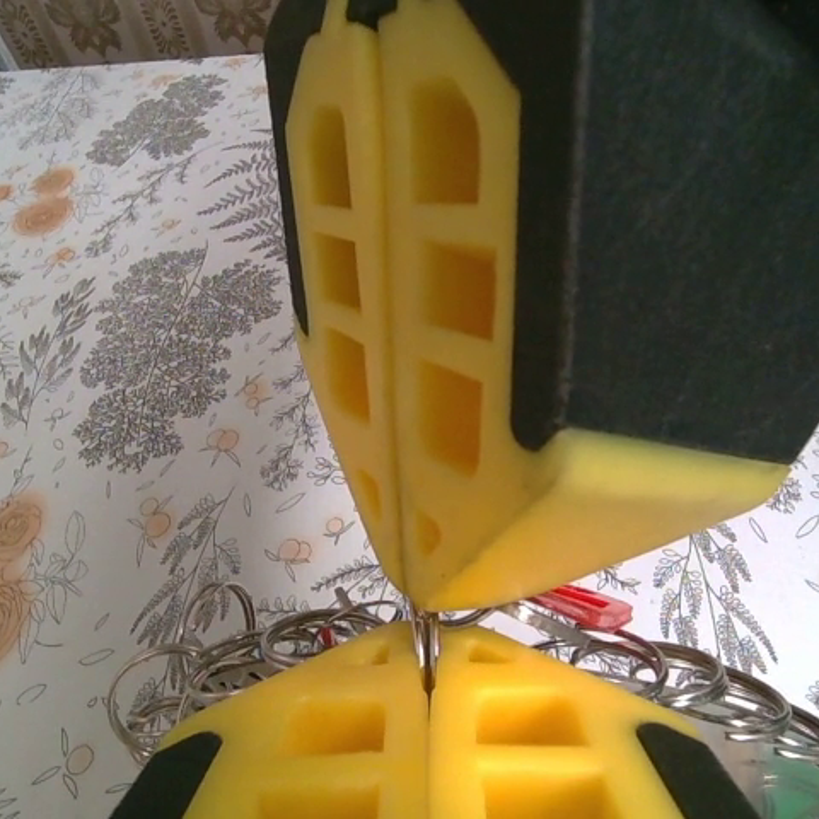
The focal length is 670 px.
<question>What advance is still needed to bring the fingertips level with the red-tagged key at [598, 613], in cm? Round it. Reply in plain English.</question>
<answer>Looking down the gripper's axis, the fingertips are behind the red-tagged key at [598, 613] by 10 cm.</answer>
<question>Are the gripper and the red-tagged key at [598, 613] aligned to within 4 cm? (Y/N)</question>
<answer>N.</answer>
